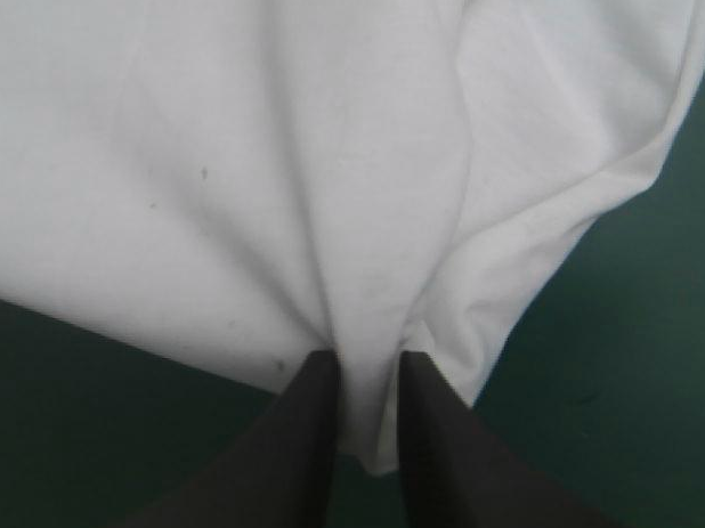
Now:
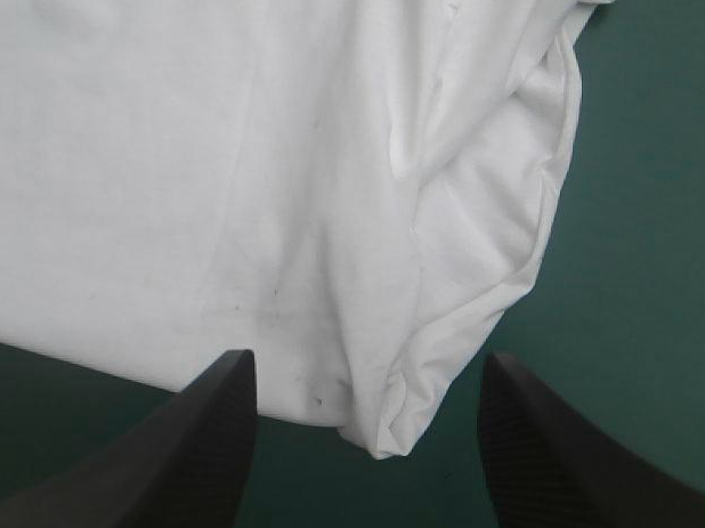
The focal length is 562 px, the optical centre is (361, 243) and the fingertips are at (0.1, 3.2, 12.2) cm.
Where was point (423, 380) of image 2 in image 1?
[463, 329]
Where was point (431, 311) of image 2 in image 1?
[480, 216]
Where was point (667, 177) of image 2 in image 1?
out of view
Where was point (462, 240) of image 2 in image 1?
[539, 95]
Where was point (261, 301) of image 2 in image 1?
[183, 191]
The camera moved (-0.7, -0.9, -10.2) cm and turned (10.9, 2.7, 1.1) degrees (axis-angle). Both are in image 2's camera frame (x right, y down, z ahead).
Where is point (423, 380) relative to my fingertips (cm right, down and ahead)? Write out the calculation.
In image 1: (463, 329)
Lens distortion: small
Without the rotation = (463, 329) rotated by (-10.9, -2.7, -1.1) degrees = (443, 440)
Disparity in y = 440 − 380 = 60 px
Pixels from centre = 440 − 243 = 197 px
Depth = (focal length × move down − pixels from centre × move ahead) ÷ disparity = (562 × (-0.9) − 197 × (-10.2)) ÷ 60 = (-505.8 − (-2009.4)) ÷ 60 = 1503.6 ÷ 60 = 25.1 cm
Right of the camera = (x − centre x) × depth ÷ focal length = (423 − 361) × 25.1 ÷ 562 = 2.8 cm
Down from the camera = (y − centre y) × depth ÷ focal length = (380 − 243) × 25.1 ÷ 562 = 6.1 cm
Offset = (right, down, depth) − fingertips = (2.8, 6.1, 25.1) − (0.1, 3.2, 12.2) = (2.7, 2.9, 12.9) cm
Is that point where the fingertips would close? no
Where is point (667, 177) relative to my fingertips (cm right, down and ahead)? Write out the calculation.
In image 1: out of view, so can't triangulate
Estimated depth ≈ 25.6 cm
Right of the camera = (x − centre x) × depth ÷ focal length = (667 − 361) × 25.6 ÷ 562 = 13.9 cm
Down from the camera = (y − centre y) × depth ÷ focal length = (177 − 243) × 25.6 ÷ 562 = -3.0 cm
Offset = (right, down, depth) − fingertips = (13.9, -3.0, 25.6) − (0.1, 3.2, 12.2) = (13.8, -6.2, 13.4) cm
Is that point where the fingertips would close? no
